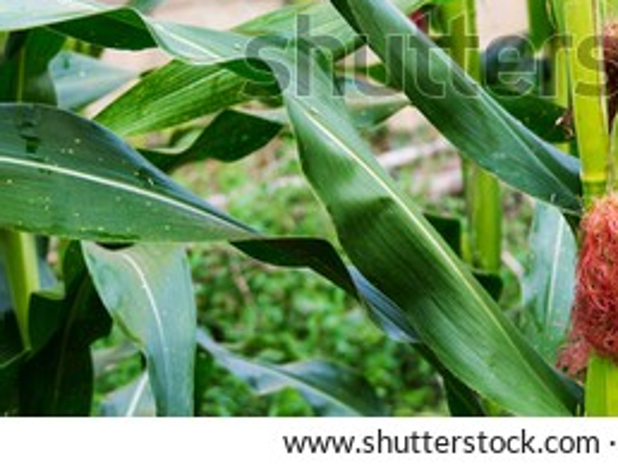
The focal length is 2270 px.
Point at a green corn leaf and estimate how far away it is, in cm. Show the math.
Pixel: (413, 250)
Opposite edges: (286, 97), (537, 413)
Size in pixels = √((537 − 286)² + (413 − 97)²) = 404 px
Real size ≈ 18.6 cm
Depth = focal length × real size / size in pixels = 2270 × 18.6 / 404 = 104.5 cm
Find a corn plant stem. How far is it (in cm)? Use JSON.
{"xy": [470, 61], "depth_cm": 150.9}
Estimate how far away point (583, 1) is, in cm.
103.4
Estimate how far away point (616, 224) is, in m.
0.99
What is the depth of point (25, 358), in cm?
129.6
